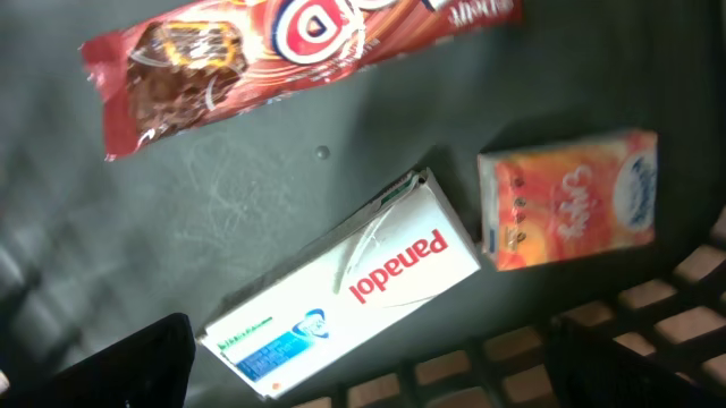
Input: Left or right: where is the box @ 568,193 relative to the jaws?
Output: Right
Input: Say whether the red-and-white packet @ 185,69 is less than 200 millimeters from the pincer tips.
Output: Yes
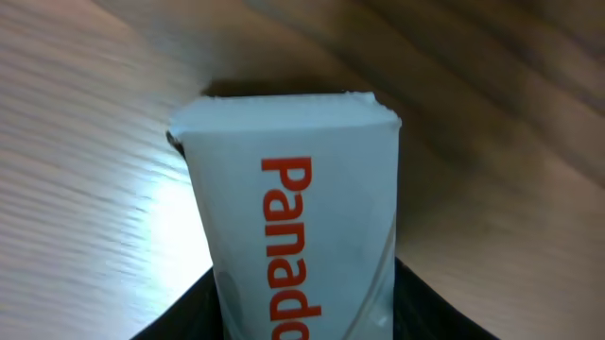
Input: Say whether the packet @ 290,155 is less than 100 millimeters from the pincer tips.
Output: Yes
